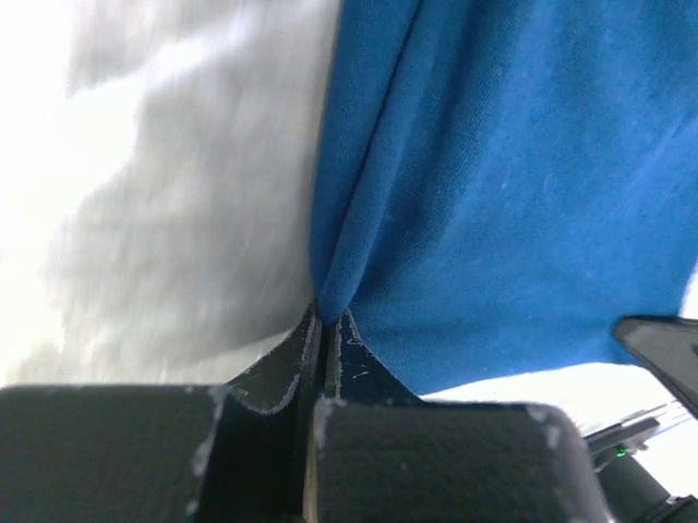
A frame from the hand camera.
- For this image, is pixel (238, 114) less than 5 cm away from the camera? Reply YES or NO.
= NO
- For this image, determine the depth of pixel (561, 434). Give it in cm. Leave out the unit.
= 3.2
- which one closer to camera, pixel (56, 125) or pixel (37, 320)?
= pixel (56, 125)
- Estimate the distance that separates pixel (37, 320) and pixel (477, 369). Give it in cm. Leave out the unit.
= 17.2
